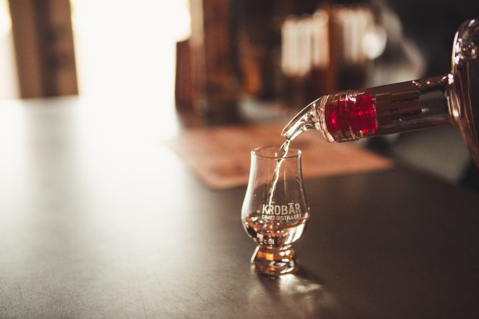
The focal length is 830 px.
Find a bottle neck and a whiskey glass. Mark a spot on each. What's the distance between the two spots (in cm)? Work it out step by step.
Bottle neck: at (385, 110), depth ~ 51.6 cm
Whiskey glass: at (274, 208), depth ~ 56.1 cm
Offset across the image ~ 9.3 cm
Depth offset = 56.1 - 51.6 = 4.5 cm
Straight-line distance = sqrt(offset across the image**2 + depth offset**2) = sqrt(9.3**2 + 4.5**2) = 10.3 cm
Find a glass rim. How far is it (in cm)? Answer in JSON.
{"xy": [275, 152], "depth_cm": 58.7}
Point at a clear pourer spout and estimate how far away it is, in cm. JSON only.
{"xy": [303, 121], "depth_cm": 54.7}
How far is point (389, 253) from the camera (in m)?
0.603
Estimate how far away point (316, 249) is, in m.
0.615
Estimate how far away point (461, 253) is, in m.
0.600
